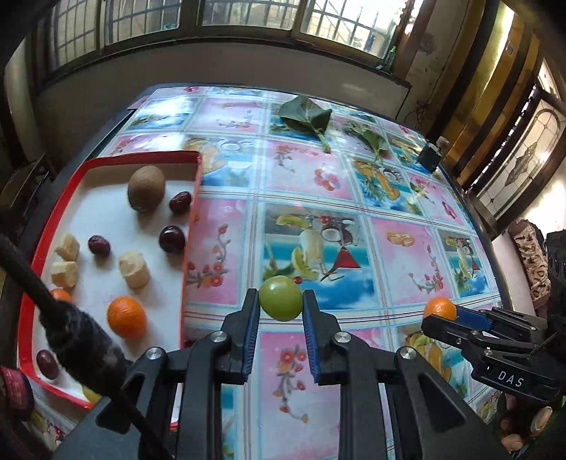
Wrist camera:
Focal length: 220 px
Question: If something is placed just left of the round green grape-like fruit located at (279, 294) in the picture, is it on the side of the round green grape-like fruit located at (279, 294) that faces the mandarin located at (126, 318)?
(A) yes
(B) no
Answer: A

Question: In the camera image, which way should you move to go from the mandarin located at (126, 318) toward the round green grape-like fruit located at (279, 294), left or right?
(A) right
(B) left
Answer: A

